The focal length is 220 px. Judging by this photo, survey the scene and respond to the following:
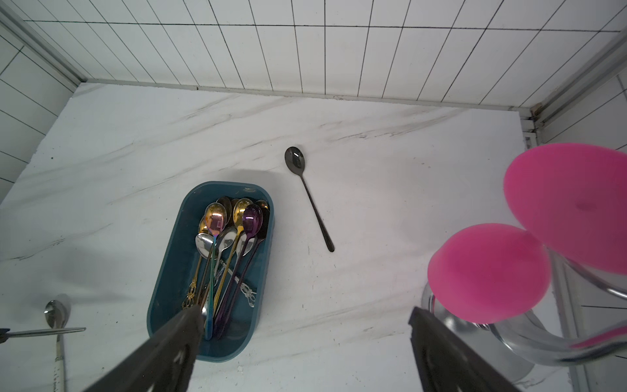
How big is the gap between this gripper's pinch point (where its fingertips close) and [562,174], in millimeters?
165

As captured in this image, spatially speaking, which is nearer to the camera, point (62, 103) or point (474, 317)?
point (474, 317)

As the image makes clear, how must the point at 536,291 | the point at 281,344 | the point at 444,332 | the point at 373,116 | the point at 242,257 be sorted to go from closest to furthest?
the point at 444,332
the point at 536,291
the point at 281,344
the point at 242,257
the point at 373,116

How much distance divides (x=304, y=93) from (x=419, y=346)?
1.738ft

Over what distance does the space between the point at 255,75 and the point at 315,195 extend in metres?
0.321

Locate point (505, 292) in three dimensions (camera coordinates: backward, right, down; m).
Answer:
(-0.179, 0.165, 0.073)

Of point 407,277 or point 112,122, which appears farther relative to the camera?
point 112,122

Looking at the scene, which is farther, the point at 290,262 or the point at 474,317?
the point at 290,262

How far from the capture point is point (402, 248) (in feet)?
1.244

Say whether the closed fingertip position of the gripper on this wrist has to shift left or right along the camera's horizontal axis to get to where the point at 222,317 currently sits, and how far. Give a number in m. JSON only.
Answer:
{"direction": "left", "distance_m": 0.136}

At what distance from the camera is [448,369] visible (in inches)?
2.85

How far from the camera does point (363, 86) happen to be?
0.495m

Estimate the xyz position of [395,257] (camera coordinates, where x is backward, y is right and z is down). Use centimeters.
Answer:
(-37.5, 15.7, 9.8)

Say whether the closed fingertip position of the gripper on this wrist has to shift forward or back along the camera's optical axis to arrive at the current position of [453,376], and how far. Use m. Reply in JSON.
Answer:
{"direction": "back", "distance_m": 0.025}

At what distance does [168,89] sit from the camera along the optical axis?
0.577 m

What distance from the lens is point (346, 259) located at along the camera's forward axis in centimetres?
38.1

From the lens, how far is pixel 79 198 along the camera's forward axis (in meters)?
0.482

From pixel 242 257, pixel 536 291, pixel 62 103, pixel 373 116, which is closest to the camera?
pixel 536 291

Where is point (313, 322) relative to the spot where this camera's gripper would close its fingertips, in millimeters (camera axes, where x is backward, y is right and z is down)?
(-257, 14, 139)

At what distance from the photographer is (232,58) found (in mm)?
501

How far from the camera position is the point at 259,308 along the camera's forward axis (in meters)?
0.320

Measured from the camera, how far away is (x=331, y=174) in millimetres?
443

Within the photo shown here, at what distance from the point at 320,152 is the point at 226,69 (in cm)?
30.5

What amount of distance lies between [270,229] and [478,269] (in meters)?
0.260

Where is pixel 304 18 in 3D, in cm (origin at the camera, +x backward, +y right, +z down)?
(-41.0, 0.0, -31.1)

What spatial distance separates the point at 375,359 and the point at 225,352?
218 millimetres

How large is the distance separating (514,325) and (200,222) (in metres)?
0.469
